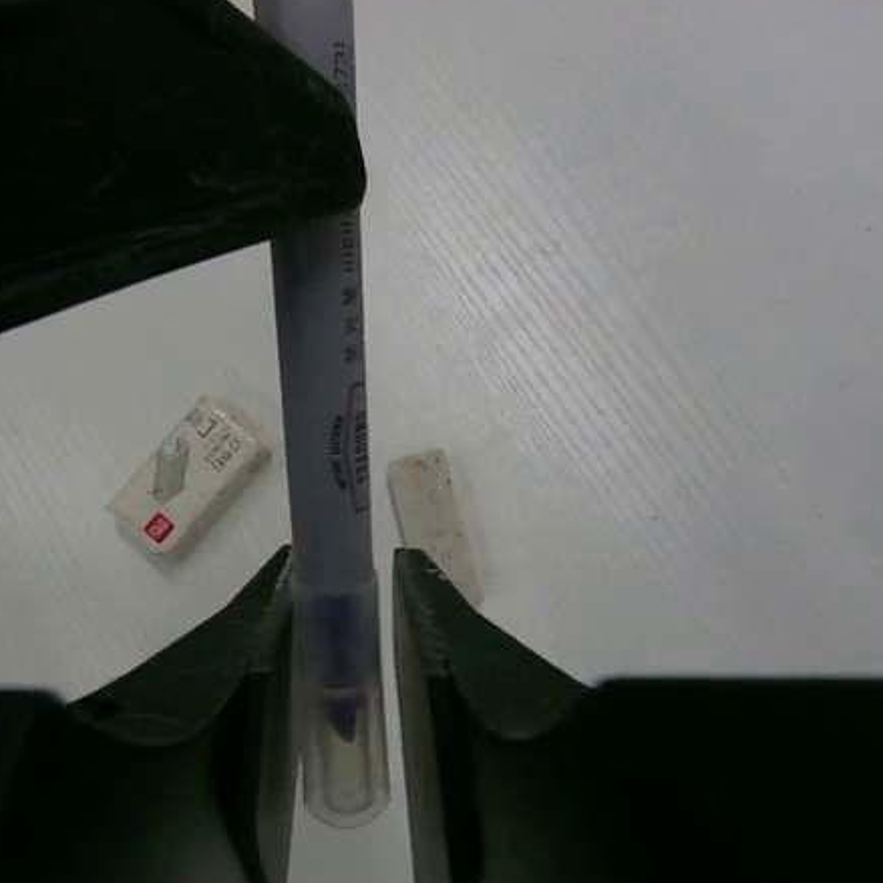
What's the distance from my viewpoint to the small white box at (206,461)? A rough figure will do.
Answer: 28 cm
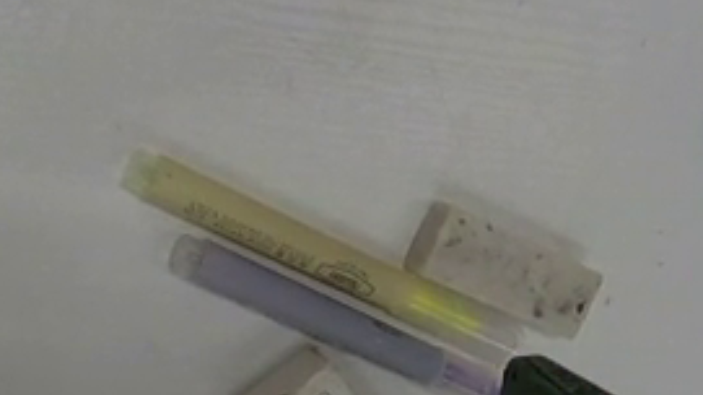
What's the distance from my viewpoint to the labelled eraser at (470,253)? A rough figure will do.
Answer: 27 cm
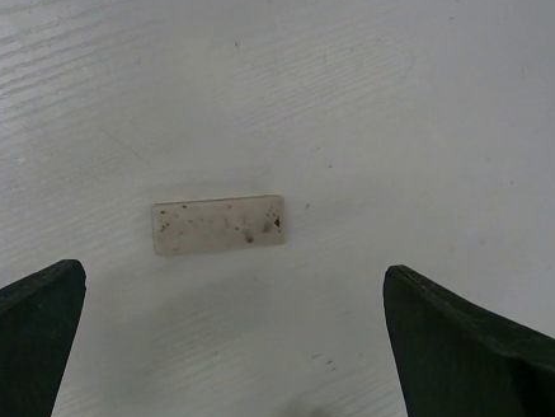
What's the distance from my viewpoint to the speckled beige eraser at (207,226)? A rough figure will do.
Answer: 20 cm
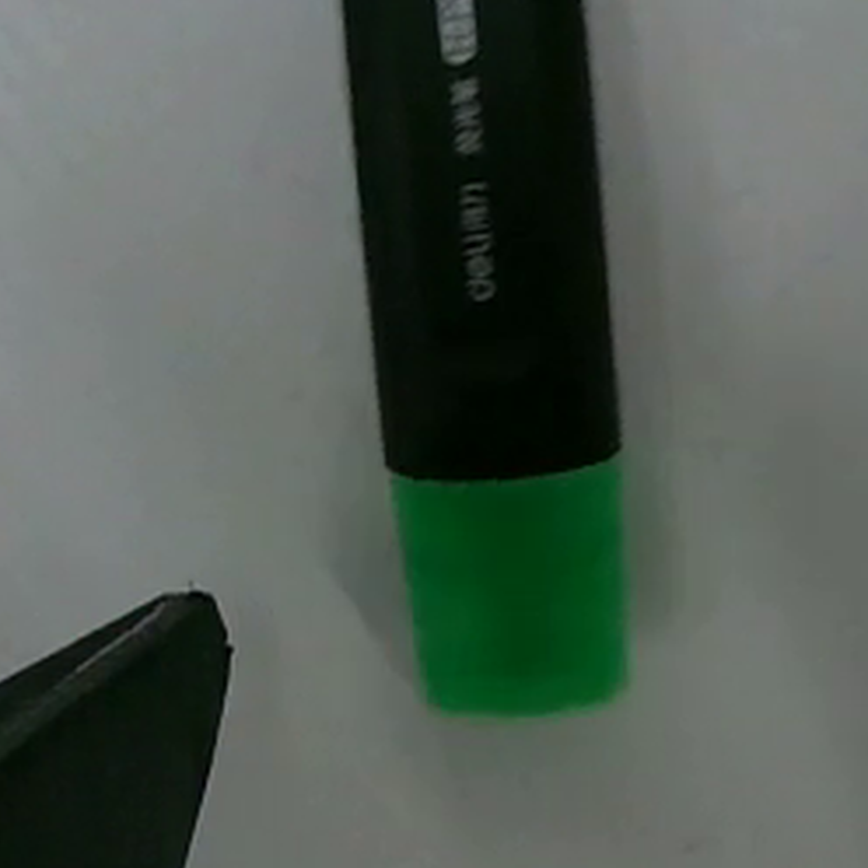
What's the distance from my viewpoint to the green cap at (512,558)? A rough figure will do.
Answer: 15 cm
